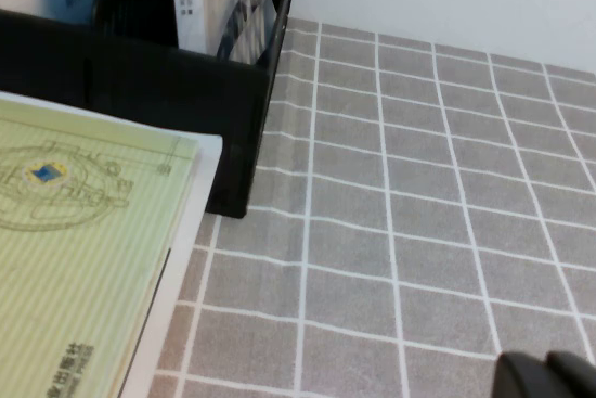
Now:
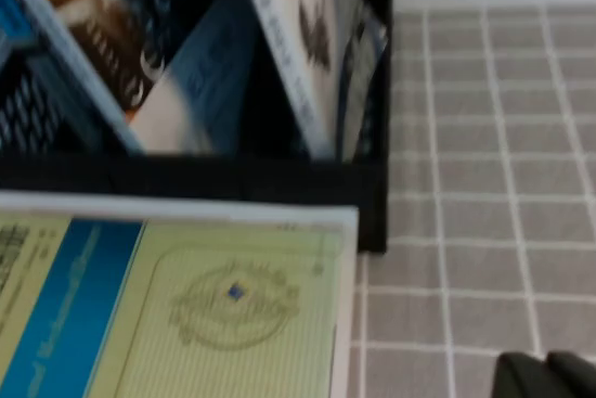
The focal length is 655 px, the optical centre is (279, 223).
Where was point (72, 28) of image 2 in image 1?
out of view
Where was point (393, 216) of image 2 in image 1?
[259, 183]
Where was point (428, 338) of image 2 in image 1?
[278, 309]
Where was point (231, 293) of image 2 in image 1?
[39, 173]
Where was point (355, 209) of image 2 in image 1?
[221, 139]
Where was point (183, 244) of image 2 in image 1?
out of view
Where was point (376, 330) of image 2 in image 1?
[217, 292]
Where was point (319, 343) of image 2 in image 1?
[145, 243]
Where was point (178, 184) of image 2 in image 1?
[2, 61]
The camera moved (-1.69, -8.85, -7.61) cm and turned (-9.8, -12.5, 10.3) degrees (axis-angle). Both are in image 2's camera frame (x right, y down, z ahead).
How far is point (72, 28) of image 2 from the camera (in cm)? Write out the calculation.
In image 1: out of view, so can't triangulate
Depth by eye ~ 32.9 cm
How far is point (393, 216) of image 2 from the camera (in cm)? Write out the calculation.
In image 1: (259, 183)
Lens distortion: small
Corrected for the turn = (259, 183) rotated by (9.8, 12.5, -10.3) degrees = (387, 58)
Shift in y = 58 - 216 = -158 px
Pixels from centre = 58 - 223 = -165 px
Depth = (focal length * move down - pixels from centre * move ahead) / shift = (655 * (-8.85) - (-165) * (-7.61)) / (-158) = (-5796.75 - 1255.65) / (-158) = -7052.4 / (-158) = 44.6 cm
